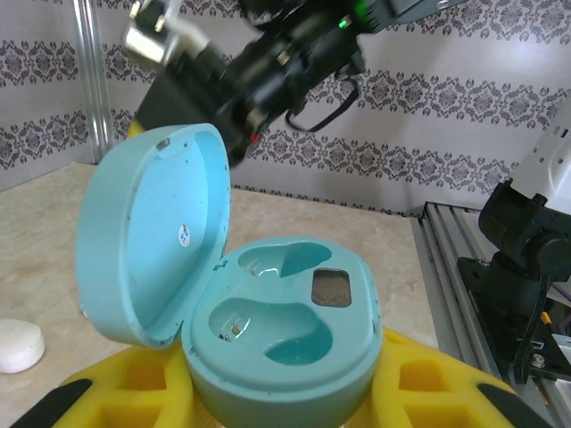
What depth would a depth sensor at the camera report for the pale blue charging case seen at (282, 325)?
0.073m.

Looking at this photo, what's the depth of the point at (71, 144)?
0.741m.

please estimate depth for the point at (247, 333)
0.072m.

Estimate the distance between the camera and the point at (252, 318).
0.074m.

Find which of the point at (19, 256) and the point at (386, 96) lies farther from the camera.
The point at (386, 96).

